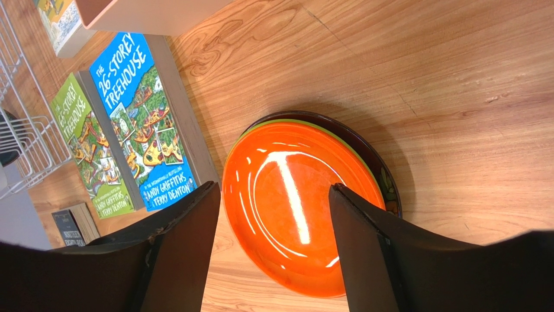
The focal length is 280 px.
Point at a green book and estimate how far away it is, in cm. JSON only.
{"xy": [85, 140], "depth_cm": 39.8}
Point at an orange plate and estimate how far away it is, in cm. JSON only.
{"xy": [289, 159], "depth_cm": 21.9}
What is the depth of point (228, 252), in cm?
33.4
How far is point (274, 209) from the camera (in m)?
0.242
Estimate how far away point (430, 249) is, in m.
0.055
